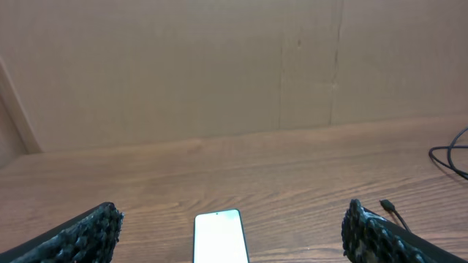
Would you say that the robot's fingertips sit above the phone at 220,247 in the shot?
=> yes
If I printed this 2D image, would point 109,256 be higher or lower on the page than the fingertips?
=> lower
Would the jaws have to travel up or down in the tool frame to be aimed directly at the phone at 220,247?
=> down
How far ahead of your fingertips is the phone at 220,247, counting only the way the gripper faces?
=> 6.3 in
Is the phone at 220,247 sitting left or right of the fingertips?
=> left
